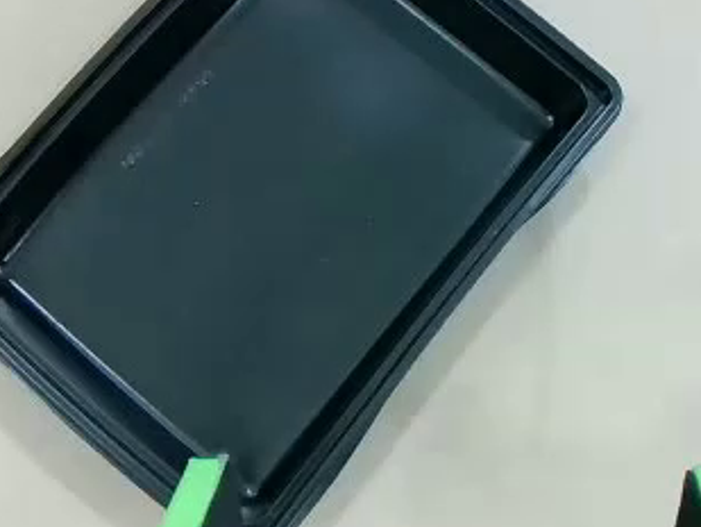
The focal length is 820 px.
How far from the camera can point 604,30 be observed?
28.1 centimetres

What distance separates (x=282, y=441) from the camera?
25.5 cm

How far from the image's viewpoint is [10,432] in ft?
0.833

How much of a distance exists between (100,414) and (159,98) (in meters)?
0.107

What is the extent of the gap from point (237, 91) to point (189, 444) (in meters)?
0.117

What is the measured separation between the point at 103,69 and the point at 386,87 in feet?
0.314

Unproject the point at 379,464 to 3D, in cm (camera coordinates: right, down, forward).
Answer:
(0.9, 6.5, 25.7)

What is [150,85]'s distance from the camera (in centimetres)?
26.4

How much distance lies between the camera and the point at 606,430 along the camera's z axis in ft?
0.856

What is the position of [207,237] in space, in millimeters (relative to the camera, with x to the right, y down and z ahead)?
(-47, -8, 264)

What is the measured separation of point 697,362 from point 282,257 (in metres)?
0.148

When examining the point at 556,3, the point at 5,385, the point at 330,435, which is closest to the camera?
the point at 330,435

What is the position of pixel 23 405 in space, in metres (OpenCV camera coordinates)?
(-0.110, 0.047, 0.255)

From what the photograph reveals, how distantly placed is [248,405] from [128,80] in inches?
4.38

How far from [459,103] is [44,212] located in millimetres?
146

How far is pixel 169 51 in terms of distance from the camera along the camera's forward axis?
0.260 metres

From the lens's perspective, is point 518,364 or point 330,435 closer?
point 330,435

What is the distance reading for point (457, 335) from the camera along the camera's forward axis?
0.264 meters

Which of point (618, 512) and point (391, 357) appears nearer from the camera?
point (391, 357)

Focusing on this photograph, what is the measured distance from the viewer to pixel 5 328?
22.8 cm

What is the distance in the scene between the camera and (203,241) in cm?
26.4

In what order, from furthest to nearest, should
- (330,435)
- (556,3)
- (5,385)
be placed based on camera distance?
(556,3), (5,385), (330,435)

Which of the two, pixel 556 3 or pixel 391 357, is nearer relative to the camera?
pixel 391 357
